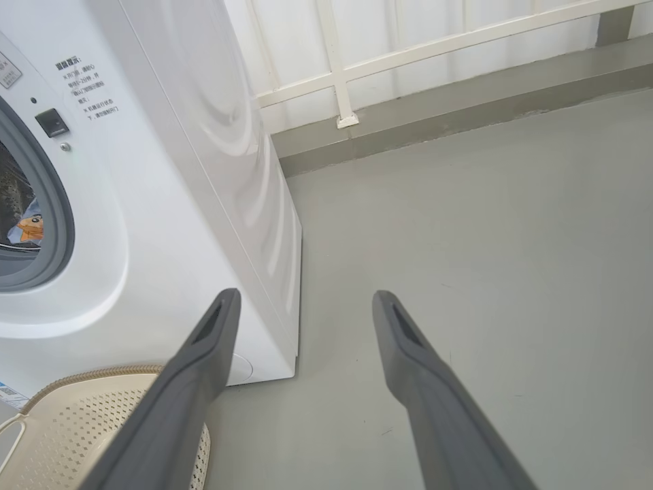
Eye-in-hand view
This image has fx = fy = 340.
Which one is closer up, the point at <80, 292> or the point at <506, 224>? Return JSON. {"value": "point at <80, 292>"}
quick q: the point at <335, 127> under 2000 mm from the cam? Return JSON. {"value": true}
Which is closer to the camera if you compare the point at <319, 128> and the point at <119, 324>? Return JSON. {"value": "point at <119, 324>"}
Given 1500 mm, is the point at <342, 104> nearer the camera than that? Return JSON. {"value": true}
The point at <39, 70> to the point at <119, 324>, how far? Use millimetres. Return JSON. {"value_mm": 310}
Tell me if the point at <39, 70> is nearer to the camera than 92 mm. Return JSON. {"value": false}
